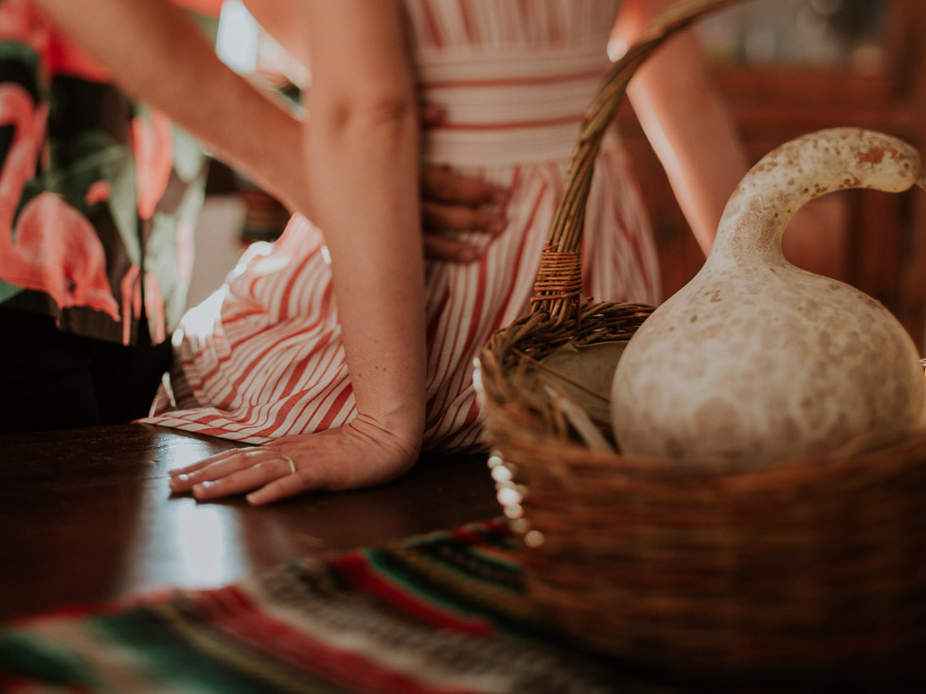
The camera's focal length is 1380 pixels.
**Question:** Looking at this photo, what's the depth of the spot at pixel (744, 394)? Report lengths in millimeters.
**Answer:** The spot at pixel (744, 394) sits about 799 millimeters away.

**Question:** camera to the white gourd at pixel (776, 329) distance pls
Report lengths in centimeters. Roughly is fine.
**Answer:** I'd say 81 centimeters.

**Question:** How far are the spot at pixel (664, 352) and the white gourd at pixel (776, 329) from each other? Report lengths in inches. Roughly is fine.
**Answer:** Around 3 inches, point to point.

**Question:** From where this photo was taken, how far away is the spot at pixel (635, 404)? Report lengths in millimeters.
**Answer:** Close to 836 millimeters.

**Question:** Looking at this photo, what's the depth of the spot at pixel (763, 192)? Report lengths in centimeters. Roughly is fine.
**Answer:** 91 centimeters, roughly.

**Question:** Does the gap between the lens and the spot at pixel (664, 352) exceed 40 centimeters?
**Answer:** yes

